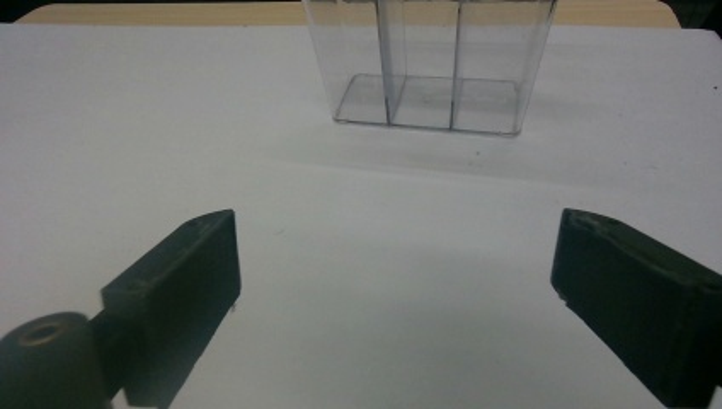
Q1. depth from camera for the organizer at (426, 69)
Give it in centimeters.
A1. 22.5 cm

Q2. depth from camera for the spot at pixel (646, 36)
Give it in centimeters.
A2. 28.1 cm

Q3. depth from camera for the spot at pixel (283, 46)
Give it in centimeters.
A3. 34.9 cm

Q4. depth from camera for the spot at pixel (336, 135)
Give it in centimeters.
A4. 26.1 cm

Q5. depth from camera for the spot at pixel (142, 40)
Give it in centimeters.
A5. 40.4 cm

Q6. depth from camera for the spot at pixel (484, 205)
Give it in centimeters.
A6. 20.8 cm

